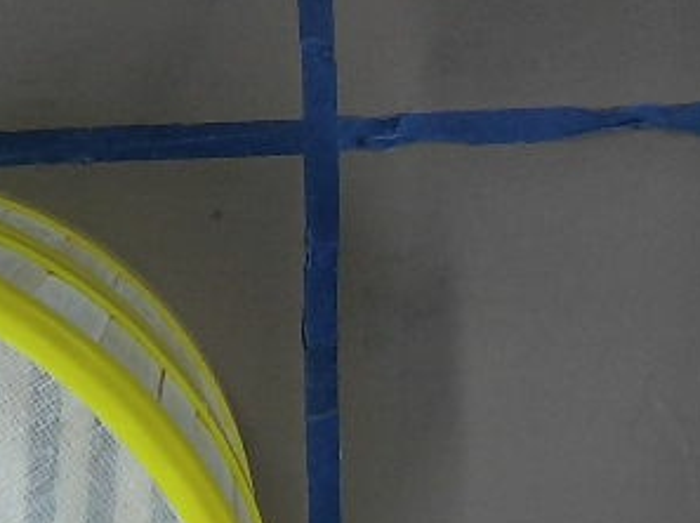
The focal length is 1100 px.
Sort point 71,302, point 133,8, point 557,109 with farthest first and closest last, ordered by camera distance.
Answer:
point 557,109, point 133,8, point 71,302

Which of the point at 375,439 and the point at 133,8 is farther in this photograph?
the point at 375,439

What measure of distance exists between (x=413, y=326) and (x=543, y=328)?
3.9 centimetres

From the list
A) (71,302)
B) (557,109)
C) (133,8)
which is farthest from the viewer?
(557,109)

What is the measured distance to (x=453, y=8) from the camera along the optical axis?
0.324 meters

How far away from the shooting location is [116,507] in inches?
9.39

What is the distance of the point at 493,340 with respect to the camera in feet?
1.110

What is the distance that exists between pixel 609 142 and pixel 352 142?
75 mm

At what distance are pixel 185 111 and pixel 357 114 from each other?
49 millimetres

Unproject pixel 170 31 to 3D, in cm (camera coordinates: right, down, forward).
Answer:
(-5.1, -6.5, 31.3)

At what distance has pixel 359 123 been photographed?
12.77 inches

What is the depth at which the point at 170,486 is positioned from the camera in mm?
202

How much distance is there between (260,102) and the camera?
0.319 metres

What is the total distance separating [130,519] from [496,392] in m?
0.139

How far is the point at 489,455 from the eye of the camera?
343mm

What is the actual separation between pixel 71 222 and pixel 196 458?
0.406 feet

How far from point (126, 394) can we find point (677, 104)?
0.667 feet

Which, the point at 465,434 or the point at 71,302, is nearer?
the point at 71,302

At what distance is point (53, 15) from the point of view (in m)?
0.308

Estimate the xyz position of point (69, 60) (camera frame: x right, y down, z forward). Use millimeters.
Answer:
(-79, -57, 310)

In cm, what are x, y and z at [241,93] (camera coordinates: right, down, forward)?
(-3.1, -4.8, 31.8)

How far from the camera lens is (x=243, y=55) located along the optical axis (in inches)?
12.48
